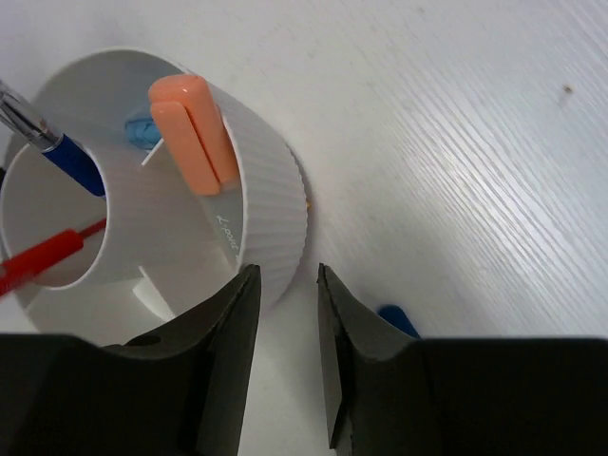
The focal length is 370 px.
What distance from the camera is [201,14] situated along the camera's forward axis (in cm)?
25.9

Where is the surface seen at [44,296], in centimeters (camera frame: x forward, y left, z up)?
(20.1, 14.2, -3.5)

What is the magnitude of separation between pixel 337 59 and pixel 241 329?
181mm

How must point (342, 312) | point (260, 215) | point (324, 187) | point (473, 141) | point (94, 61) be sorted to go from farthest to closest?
point (324, 187), point (473, 141), point (94, 61), point (260, 215), point (342, 312)

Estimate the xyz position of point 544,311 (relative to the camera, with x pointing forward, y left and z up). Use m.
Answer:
(0.189, -0.123, -0.040)

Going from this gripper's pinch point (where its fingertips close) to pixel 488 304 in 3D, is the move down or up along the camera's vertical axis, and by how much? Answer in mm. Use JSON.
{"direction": "down", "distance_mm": 21}

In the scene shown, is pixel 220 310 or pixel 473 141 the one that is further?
pixel 473 141

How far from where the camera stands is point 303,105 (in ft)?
0.766

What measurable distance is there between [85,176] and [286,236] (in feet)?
0.295

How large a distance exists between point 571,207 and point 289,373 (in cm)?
18.6

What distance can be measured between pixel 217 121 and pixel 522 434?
0.144 m

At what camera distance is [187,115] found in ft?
0.466

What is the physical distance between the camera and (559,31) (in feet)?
0.606

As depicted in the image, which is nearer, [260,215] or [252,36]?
[260,215]

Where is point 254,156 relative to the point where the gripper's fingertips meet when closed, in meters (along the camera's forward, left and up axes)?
(0.009, 0.015, 0.050)

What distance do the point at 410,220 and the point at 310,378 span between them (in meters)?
0.117

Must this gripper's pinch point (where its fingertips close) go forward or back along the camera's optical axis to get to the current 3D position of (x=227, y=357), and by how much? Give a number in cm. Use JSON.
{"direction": "back", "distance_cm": 6.0}

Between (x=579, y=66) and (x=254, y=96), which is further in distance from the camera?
(x=254, y=96)

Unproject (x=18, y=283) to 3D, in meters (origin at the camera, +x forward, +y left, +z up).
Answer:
(0.136, 0.106, -0.018)

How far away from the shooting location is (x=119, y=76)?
0.621ft

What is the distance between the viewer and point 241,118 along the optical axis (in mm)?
168

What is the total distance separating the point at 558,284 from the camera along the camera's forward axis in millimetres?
187

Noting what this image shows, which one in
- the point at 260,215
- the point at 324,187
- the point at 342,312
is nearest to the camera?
the point at 342,312

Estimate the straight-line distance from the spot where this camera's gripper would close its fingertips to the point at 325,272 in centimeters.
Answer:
2.1

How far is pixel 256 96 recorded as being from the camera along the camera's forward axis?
245 millimetres

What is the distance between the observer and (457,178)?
0.203m

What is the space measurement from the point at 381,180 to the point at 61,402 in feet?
0.657
